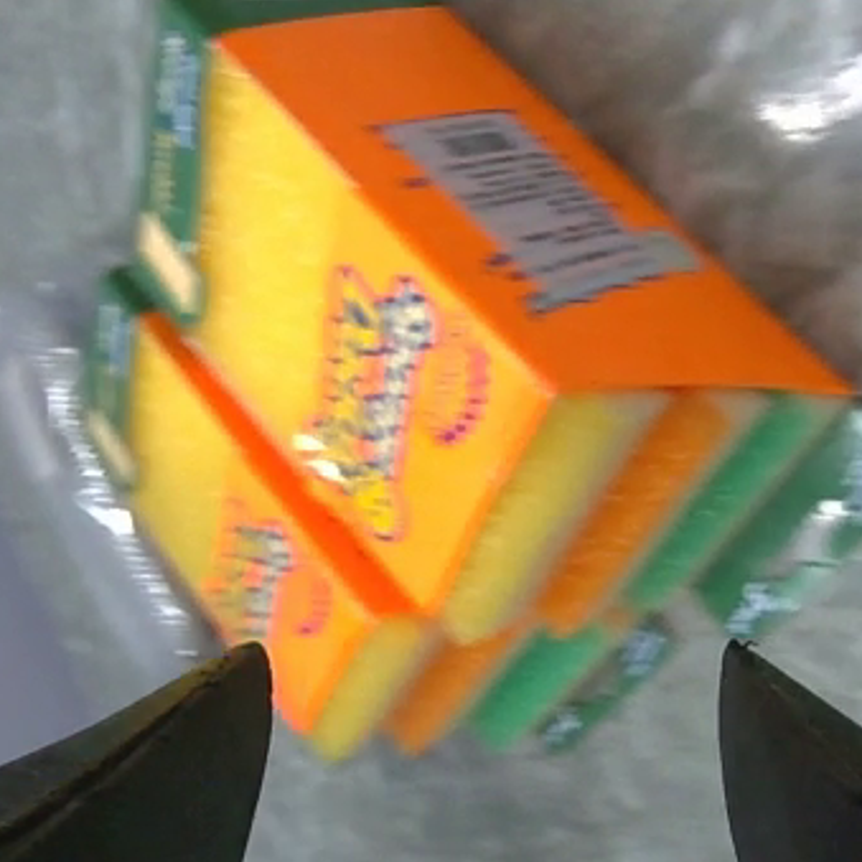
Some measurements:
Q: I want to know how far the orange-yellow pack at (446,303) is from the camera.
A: It's roughly 16.6 cm from the lens.
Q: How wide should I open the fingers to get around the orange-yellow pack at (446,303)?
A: Something like 12.2 cm.
